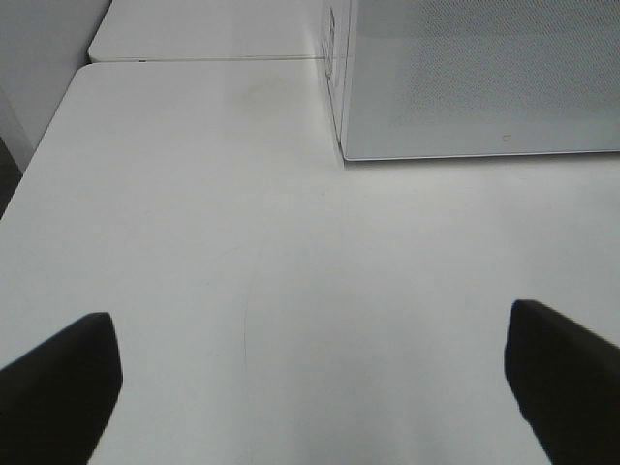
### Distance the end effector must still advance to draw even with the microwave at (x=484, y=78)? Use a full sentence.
Depth-wise, along the approach, the microwave at (x=484, y=78) lies in front of the fingers by 385 millimeters.

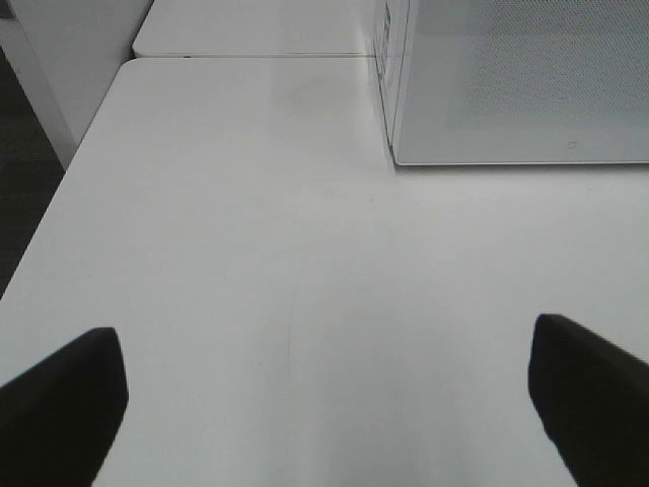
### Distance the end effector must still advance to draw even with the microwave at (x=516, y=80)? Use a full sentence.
Depth-wise, along the approach, the microwave at (x=516, y=80) lies in front of the fingers by 369 millimeters.

